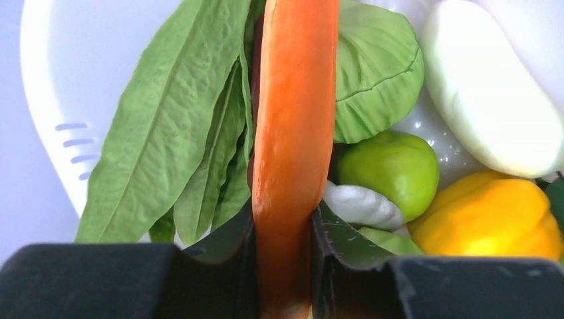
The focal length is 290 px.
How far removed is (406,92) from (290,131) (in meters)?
0.104

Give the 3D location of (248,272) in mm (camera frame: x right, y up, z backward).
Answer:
(-12, -36, -92)

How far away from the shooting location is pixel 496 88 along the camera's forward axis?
16.4cm

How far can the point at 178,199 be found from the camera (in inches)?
7.24

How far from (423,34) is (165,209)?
0.200 meters

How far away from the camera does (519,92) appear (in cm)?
16.2

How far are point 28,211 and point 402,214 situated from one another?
0.426 metres

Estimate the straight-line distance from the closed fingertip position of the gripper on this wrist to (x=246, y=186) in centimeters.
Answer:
6.1

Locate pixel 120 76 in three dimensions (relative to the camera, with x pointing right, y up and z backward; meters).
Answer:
(-0.118, 0.059, -0.202)

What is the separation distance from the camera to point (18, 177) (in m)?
0.342

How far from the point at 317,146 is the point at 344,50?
0.083 m

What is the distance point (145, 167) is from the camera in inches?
6.67

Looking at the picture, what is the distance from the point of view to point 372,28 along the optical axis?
16.4 cm

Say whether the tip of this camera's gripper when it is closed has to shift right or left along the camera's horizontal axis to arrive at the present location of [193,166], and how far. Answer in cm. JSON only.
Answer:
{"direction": "left", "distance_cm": 5.6}

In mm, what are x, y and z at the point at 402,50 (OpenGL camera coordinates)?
(67, 63, -165)

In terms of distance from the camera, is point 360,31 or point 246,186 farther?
point 246,186

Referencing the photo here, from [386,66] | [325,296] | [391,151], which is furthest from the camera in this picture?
[391,151]

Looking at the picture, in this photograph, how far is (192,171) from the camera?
17.4 centimetres

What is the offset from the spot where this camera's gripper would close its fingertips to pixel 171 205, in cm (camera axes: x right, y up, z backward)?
(-7.0, -0.9, -2.5)

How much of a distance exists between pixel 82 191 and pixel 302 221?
0.146 metres

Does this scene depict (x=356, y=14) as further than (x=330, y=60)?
Yes

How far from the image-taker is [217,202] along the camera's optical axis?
0.674 ft

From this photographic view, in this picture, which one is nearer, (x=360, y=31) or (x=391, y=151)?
(x=360, y=31)

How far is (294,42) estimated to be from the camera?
0.098 meters

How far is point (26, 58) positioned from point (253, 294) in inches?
7.91

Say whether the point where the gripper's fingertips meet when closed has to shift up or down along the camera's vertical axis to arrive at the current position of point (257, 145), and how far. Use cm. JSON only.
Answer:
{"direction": "up", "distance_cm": 2.4}

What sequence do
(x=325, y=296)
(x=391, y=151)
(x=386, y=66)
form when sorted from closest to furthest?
1. (x=325, y=296)
2. (x=386, y=66)
3. (x=391, y=151)
